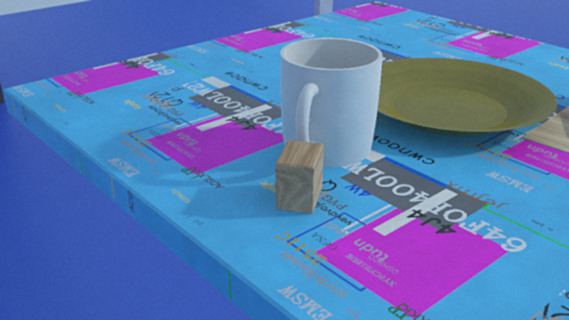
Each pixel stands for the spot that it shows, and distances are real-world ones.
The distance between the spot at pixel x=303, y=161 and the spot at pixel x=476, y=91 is 29 cm.
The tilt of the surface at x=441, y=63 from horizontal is 27°.
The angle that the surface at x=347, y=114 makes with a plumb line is 2°.
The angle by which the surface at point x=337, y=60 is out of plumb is 0°.
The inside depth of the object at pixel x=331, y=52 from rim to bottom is 8 cm.
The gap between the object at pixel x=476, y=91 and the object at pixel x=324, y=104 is 1 cm.
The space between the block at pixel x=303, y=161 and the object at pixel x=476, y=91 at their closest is 10 cm.
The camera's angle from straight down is 62°.
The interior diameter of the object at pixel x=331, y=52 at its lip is 8 cm.
